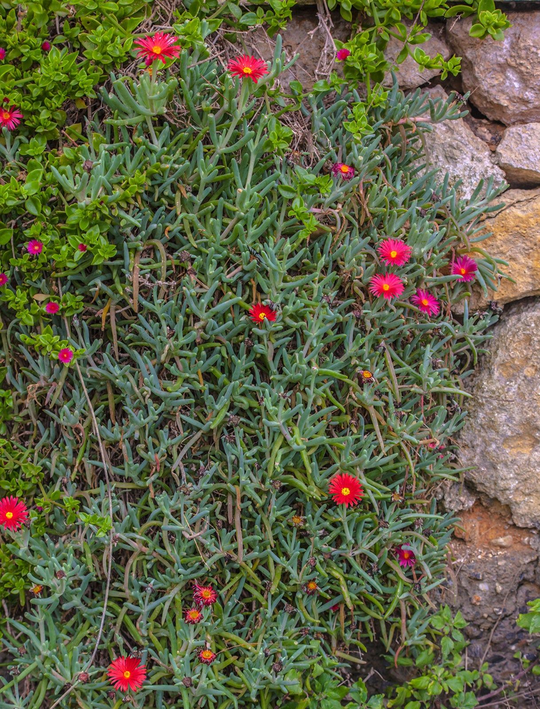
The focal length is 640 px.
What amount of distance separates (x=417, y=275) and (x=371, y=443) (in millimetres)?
564

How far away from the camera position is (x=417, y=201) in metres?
2.16

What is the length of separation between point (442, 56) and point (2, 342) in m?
1.71

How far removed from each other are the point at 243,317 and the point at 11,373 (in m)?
0.75

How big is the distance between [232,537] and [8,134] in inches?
54.9

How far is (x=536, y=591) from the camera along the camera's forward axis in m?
2.19

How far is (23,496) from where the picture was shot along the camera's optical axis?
197 centimetres

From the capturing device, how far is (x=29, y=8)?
1.95 meters

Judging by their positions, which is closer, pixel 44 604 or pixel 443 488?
pixel 44 604

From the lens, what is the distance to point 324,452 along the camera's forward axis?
6.61ft

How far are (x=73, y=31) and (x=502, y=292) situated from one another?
163 centimetres

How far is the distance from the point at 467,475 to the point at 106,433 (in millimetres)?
1218

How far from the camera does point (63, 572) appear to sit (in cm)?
183

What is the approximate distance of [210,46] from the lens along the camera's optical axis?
205 centimetres

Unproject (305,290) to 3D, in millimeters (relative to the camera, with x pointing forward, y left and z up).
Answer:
(2016, -112, 201)

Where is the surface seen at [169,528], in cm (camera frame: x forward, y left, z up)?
(183, 29, -50)

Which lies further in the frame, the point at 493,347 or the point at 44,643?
the point at 493,347

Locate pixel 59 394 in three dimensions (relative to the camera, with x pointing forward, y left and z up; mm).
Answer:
(1944, 639, -122)

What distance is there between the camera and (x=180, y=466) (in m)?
1.92

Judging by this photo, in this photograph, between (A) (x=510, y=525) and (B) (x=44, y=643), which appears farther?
(A) (x=510, y=525)

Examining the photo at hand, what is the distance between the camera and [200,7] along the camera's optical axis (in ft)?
6.60
